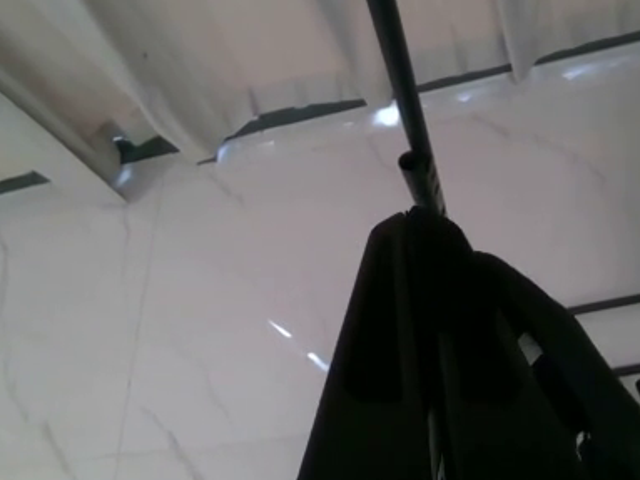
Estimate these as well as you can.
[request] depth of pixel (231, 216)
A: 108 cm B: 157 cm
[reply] B
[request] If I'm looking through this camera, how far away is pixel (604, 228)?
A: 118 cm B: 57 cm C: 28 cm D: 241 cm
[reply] A
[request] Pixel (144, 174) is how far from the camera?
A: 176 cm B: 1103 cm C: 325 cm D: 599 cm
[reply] A
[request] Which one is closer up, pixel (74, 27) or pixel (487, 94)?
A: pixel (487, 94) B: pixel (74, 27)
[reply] B
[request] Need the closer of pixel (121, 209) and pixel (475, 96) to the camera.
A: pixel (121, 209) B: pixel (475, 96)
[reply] B
